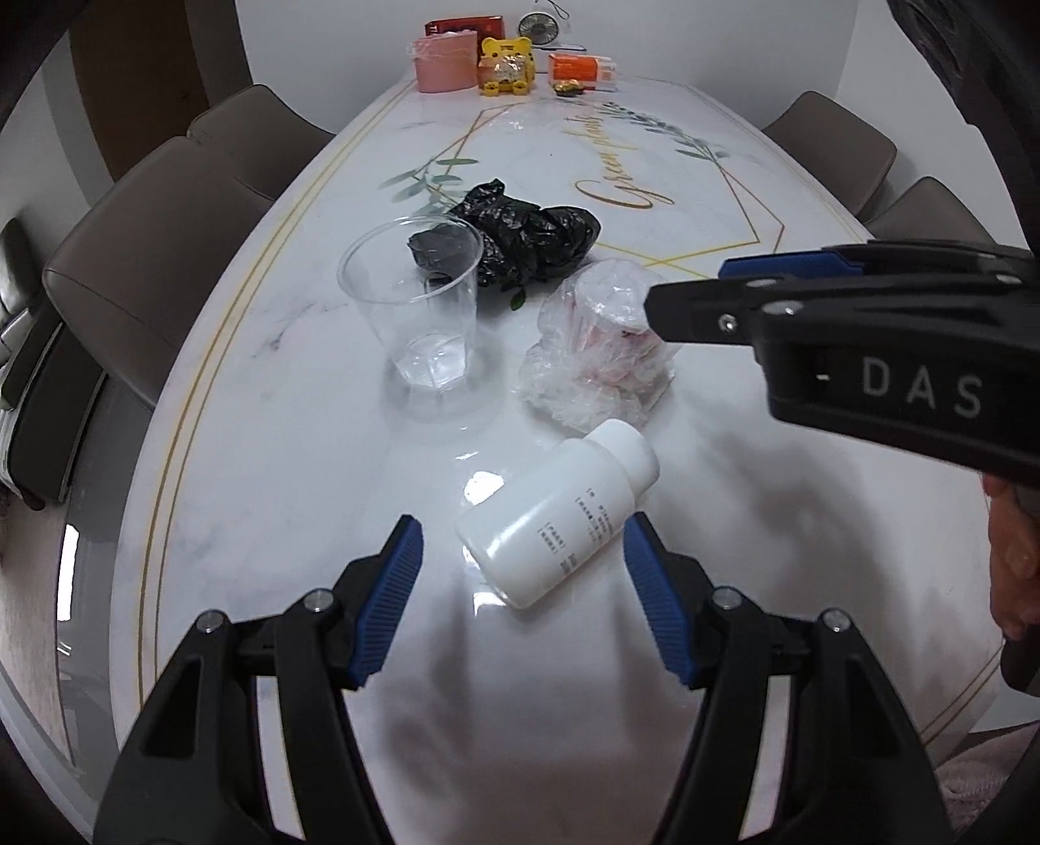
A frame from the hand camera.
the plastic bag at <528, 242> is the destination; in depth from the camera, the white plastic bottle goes farther
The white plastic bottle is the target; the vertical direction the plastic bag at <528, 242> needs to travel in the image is down.
